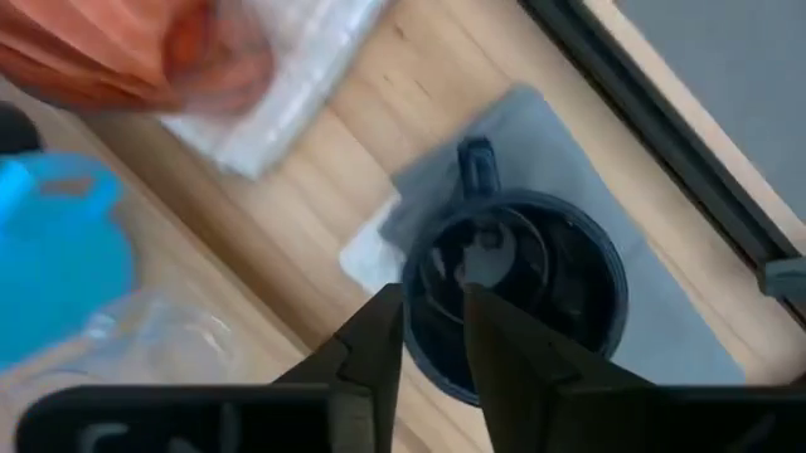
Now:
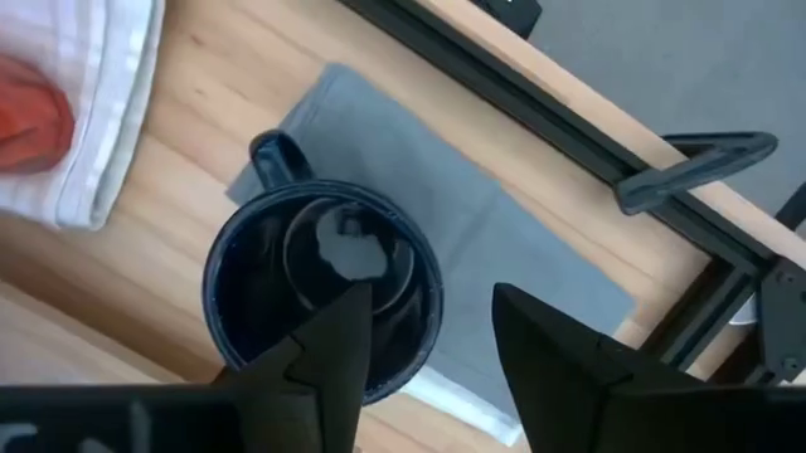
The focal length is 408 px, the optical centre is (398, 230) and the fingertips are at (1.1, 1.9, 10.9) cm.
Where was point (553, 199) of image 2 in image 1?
[689, 261]
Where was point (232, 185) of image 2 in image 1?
[395, 172]
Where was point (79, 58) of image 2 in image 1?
[301, 23]
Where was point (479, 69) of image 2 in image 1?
[659, 122]
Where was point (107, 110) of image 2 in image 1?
[307, 74]
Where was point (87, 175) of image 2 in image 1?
[269, 129]
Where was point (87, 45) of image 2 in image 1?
[311, 15]
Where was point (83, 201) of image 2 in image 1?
[256, 153]
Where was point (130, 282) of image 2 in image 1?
[267, 238]
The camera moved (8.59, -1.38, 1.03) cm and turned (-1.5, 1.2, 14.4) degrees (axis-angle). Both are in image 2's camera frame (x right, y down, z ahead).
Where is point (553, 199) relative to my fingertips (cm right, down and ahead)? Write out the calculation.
Match in image 1: (689, 261)
Lens distortion: small
Without the rotation = (689, 261) rotated by (1.5, -1.2, -14.4) degrees = (674, 179)
Disparity in x = 674 - 553 = 121 px
Pixels from centre = 674 - 398 = 276 px
Depth = (focal length × move right - pixels from centre × move ahead) / disparity = (408 × 8.59 - 276 × 1.03) / 121 = (3504.72 - 284.28) / 121 = 3220.44 / 121 = 26.6 cm
Right of the camera = (x - centre x) × depth / focal length = (553 - 398) × 26.6 / 408 = 10.1 cm
Down from the camera = (y - centre y) × depth / focal length = (199 - 230) × 26.6 / 408 = -2.0 cm
From the fingertips = (right, down, depth) - fingertips = (10.1, -2.0, 26.6) - (1.1, 1.9, 10.9) = (9.0, -3.9, 15.7) cm
If I closed now, would that point be between the fingertips? no
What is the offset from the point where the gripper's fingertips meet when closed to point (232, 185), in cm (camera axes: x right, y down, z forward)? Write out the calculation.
Match in image 1: (395, 172)
Lens distortion: small
Without the rotation = (395, 172) rotated by (1.5, -1.2, -14.4) degrees = (371, 165)
Disparity in x = 371 - 232 = 139 px
Pixels from centre = 371 - 398 = -27 px
Depth = (focal length × move right - pixels from centre × move ahead) / disparity = (408 × 8.59 - (-27) × 1.03) / 139 = (3504.72 - (-27.81)) / 139 = 3532.53 / 139 = 25.4 cm
Right of the camera = (x - centre x) × depth / focal length = (232 - 398) × 25.4 / 408 = -10.3 cm
Down from the camera = (y - centre y) × depth / focal length = (185 - 230) × 25.4 / 408 = -2.8 cm
From the fingertips = (right, down, depth) - fingertips = (-10.3, -2.8, 25.4) - (1.1, 1.9, 10.9) = (-11.4, -4.7, 14.5) cm
If I closed now, would that point be between the fingertips? no
